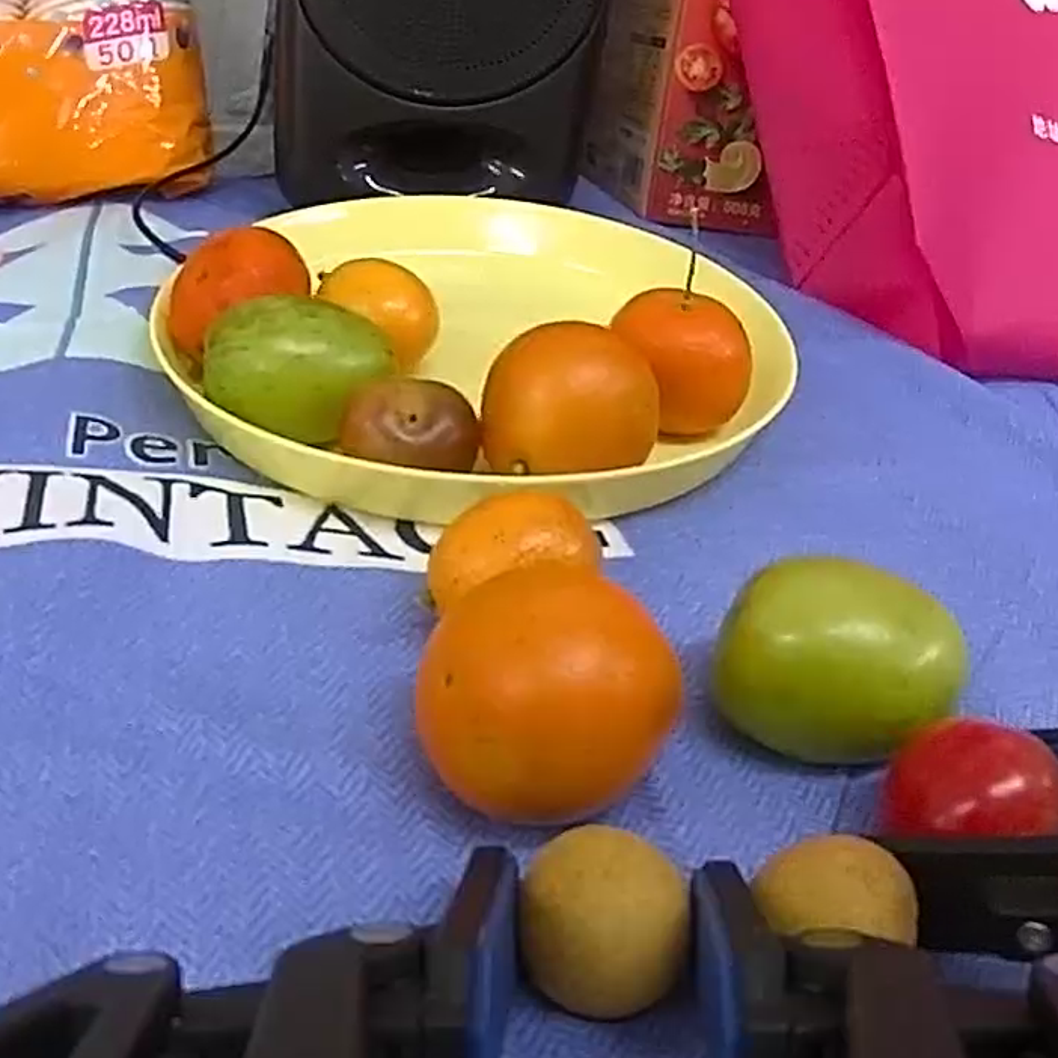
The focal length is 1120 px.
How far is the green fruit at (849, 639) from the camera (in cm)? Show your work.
Real size ≈ 3.7 cm
Opposite edges: (802, 760), (877, 568)
Apparent size = √((877 - 802)² + (760 - 568)²) = 206 px
Depth = focal length × real size / apparent size = 1120 × 3.7 / 206 = 20.1 cm
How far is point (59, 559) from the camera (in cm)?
20.7
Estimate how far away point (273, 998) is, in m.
0.089
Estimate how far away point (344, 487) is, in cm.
24.5
